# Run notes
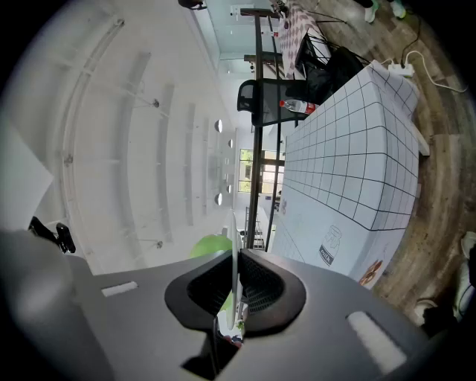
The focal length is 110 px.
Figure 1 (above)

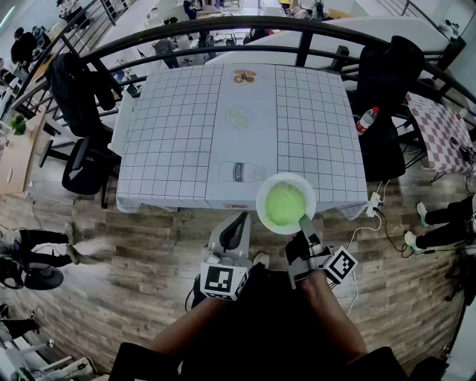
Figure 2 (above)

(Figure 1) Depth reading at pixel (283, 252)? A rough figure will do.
Roughly 749 millimeters.

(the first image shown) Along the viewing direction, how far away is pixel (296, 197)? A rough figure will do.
Roughly 645 millimeters.

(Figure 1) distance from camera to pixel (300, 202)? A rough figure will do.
Roughly 585 millimeters.

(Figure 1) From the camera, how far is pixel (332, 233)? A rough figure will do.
Roughly 312 millimeters.

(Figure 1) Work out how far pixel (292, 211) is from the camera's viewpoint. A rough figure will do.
Roughly 686 millimeters.

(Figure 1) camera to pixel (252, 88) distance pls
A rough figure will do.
Roughly 740 millimeters.

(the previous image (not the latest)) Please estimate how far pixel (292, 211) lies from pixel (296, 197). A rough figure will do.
Roughly 102 millimeters.

